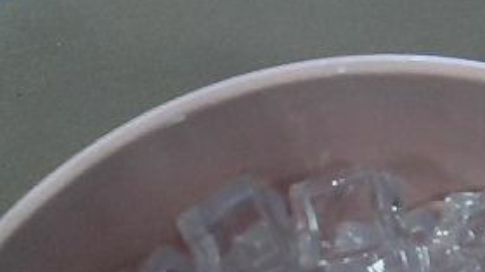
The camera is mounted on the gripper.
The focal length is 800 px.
| true width of the ice at <347, 213> | 25 mm |
| camera-to-ice at <347, 213> distance | 192 mm |
